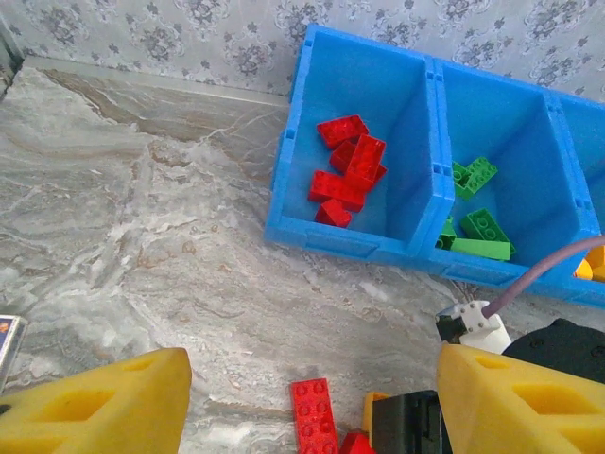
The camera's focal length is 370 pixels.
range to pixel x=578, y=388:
7 centimeters
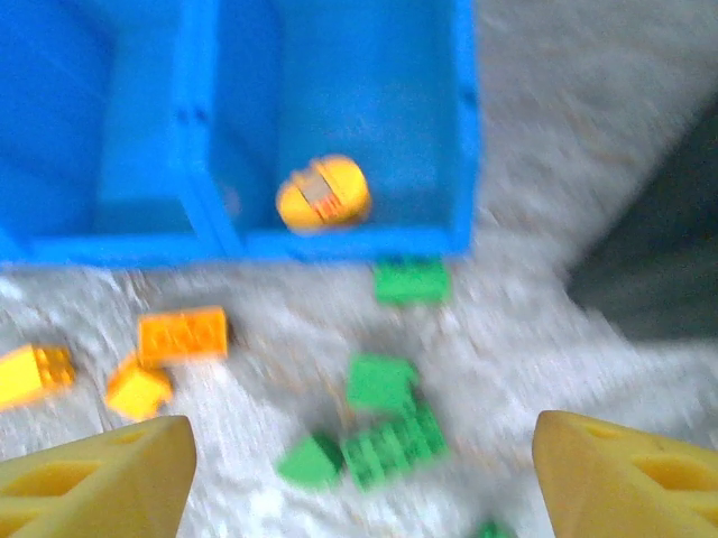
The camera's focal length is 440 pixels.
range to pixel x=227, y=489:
30 centimeters
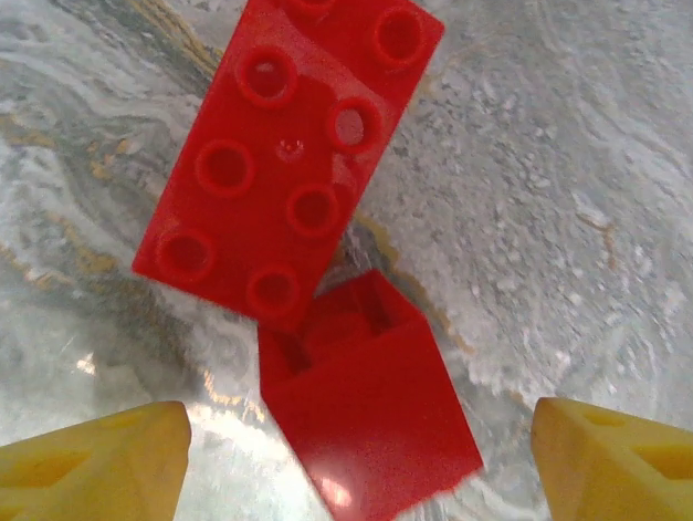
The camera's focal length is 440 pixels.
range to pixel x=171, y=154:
9 centimeters
